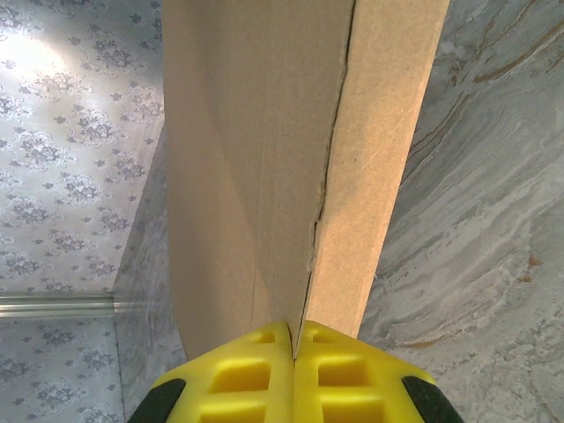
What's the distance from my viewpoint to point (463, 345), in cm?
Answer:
I'd estimate 15.3 cm.
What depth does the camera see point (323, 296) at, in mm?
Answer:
Looks like 96 mm.
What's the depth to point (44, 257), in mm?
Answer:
The camera is 624 mm from point (44, 257).
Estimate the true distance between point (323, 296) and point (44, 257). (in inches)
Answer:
Just about 27.5 in.
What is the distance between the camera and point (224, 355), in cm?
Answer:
The depth is 7.2 cm.
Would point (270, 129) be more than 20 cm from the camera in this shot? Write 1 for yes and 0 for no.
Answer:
0
